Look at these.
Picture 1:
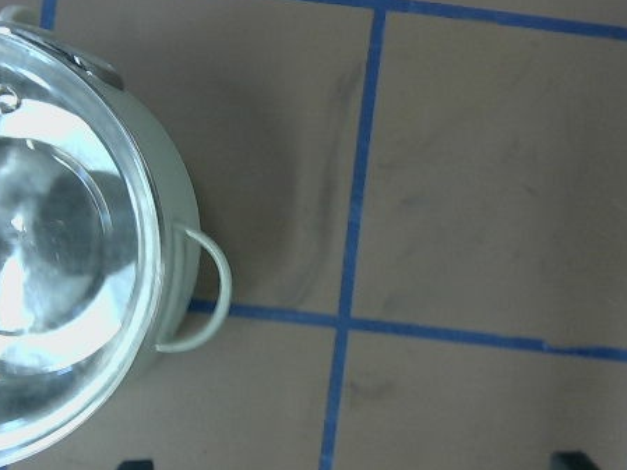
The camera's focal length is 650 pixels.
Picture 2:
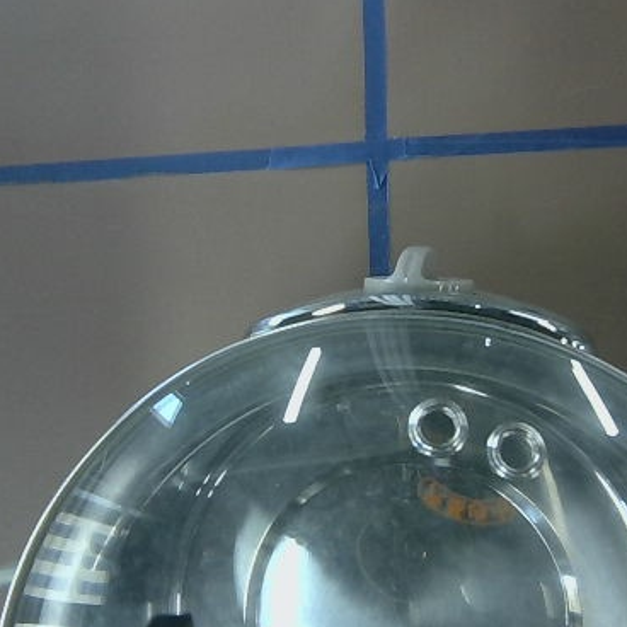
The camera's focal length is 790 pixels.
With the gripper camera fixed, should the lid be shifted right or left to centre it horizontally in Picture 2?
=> left
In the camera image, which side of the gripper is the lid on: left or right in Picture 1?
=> left
